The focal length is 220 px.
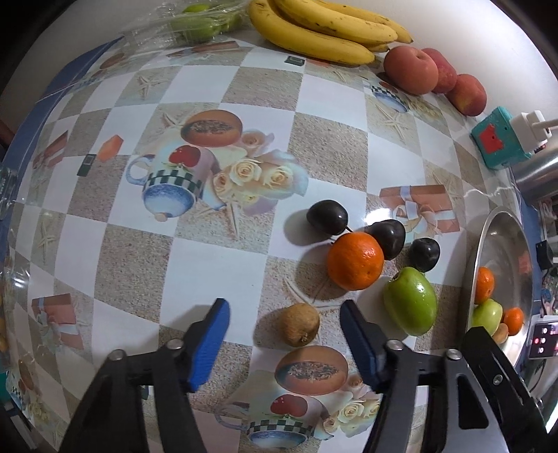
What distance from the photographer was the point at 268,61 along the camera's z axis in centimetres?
16.3

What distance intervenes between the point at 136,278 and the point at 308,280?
0.120 meters

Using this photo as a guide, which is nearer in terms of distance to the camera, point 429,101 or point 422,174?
point 422,174

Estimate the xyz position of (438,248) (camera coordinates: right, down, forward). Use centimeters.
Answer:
(11.8, 0.2, 13.1)

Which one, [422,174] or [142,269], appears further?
[422,174]

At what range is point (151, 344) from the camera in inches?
4.61

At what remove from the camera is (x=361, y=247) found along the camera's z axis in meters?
0.113

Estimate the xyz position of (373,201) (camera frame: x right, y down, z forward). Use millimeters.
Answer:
(70, -34, 152)

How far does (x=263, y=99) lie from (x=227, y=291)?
158 millimetres

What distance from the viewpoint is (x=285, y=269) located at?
5.39 inches

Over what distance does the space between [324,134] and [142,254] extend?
0.544 ft

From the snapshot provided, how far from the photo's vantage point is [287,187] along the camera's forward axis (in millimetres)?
145

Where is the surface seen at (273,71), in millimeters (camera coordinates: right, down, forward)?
(-9, -173, 161)

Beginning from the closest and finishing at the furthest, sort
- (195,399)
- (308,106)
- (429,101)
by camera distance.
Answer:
(195,399) → (308,106) → (429,101)

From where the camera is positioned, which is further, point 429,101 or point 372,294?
point 429,101

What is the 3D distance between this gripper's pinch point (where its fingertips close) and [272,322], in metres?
0.015

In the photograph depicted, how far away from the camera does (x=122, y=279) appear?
0.397 ft

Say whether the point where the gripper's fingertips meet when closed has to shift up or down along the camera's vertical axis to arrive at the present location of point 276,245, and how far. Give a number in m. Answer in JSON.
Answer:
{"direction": "up", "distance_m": 0.035}

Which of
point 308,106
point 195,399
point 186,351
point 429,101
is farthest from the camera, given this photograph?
point 429,101

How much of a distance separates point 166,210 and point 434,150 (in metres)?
0.261

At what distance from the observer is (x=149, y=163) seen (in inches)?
5.36

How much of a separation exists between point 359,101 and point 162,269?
0.739ft

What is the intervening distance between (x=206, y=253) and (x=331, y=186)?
0.099 meters

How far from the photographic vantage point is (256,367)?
0.124 m

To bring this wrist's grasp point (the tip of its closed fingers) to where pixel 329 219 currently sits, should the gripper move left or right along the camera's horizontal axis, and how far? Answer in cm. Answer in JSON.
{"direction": "right", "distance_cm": 2.8}

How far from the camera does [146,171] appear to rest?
13.5 cm

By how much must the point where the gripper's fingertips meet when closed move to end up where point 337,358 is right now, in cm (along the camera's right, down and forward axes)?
(3.8, 4.4, 0.1)
